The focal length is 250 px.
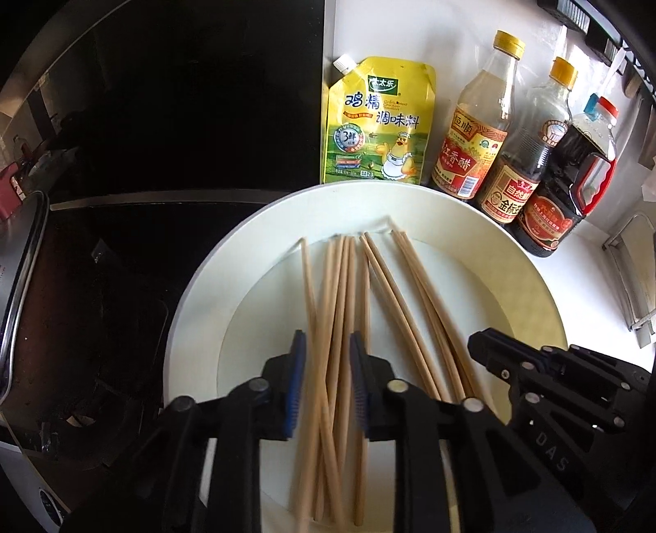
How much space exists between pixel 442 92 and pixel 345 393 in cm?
32.8

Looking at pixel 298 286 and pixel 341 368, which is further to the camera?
pixel 298 286

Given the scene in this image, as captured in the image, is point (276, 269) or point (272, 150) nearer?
point (276, 269)

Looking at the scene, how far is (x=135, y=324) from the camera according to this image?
0.601ft

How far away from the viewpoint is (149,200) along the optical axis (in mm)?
296

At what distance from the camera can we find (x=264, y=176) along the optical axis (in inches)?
10.56

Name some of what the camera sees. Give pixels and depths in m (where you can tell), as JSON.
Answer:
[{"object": "dark stove", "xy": [103, 267]}, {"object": "yellow seasoning pouch", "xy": [377, 123], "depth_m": 0.253}, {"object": "wire rack", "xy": [632, 279]}, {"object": "cream bowl", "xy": [533, 287], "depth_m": 0.165}]

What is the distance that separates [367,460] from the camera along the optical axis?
0.456ft

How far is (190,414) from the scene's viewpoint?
0.200 feet

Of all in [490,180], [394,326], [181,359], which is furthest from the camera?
[490,180]

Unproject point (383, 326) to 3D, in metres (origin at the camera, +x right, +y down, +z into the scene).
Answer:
(0.045, 0.041, 0.192)

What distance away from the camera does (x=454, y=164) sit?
9.33 inches

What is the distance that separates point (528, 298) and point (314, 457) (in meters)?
0.217

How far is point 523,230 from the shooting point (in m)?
0.270

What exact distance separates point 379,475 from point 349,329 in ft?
0.379

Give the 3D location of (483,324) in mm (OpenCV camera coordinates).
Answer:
(143, 46, 195)

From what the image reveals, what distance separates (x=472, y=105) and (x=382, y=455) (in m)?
0.323

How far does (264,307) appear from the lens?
0.644 ft
